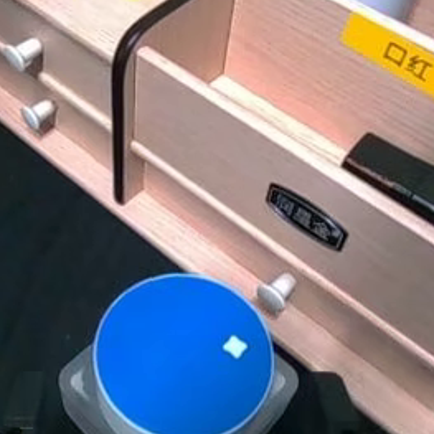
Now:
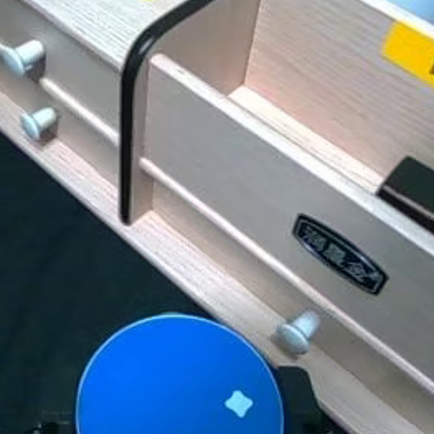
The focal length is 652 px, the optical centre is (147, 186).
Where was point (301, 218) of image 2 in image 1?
[272, 186]
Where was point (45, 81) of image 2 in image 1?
[43, 76]
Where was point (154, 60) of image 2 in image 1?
[141, 52]
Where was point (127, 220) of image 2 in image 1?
[121, 200]
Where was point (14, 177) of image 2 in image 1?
[16, 165]
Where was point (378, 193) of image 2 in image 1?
[342, 165]
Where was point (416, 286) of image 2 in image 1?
[374, 242]
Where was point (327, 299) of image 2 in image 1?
[300, 260]
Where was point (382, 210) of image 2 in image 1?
[345, 178]
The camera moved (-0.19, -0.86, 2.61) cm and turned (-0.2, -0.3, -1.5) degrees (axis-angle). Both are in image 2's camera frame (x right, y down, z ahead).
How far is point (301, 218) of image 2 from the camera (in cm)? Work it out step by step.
In image 1: (272, 186)
Lens distortion: small
With the camera's turn undone = (272, 186) rotated by (0.2, 0.3, 1.5) degrees = (276, 187)
Shift in y = 187 - 218 = -31 px
Pixels from centre = 187 - 186 = 1 px
Depth = (focal length · move down - pixels from centre · move ahead) / shift = (652 · (-0.86) - 1 · 2.61) / (-31) = (-560.72 - 2.61) / (-31) = -563.33 / (-31) = 18.2 cm
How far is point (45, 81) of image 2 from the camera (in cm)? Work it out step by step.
In image 1: (43, 76)
Lens distortion: small
With the camera's turn undone = (43, 76) rotated by (0.2, 0.3, 1.5) degrees = (49, 71)
Shift in y = 71 - 81 = -10 px
Pixels from centre = 71 - 186 = -115 px
Depth = (focal length · move down - pixels from centre · move ahead) / shift = (652 · (-0.86) - (-115) · 2.61) / (-10) = (-560.72 - (-300.15)) / (-10) = -260.57 / (-10) = 26.1 cm
